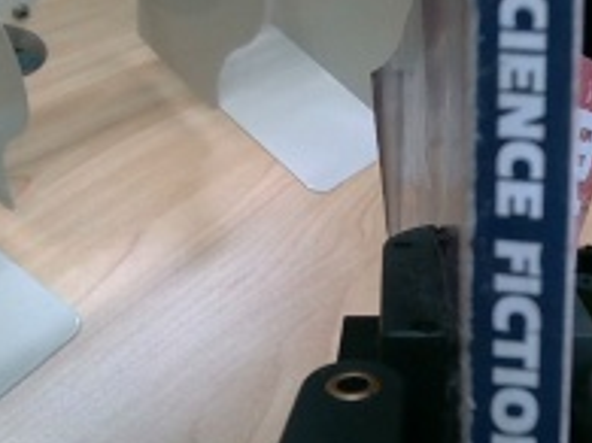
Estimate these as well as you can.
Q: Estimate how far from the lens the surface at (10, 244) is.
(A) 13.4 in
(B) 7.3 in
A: (A)
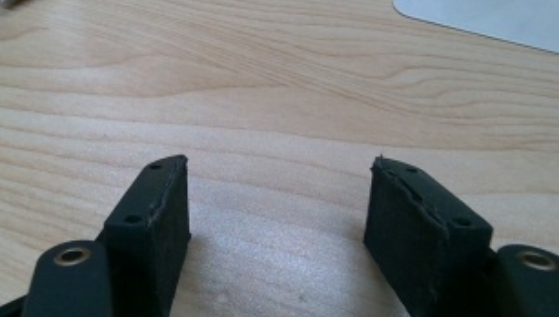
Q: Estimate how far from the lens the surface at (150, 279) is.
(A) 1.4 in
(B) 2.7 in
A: (B)
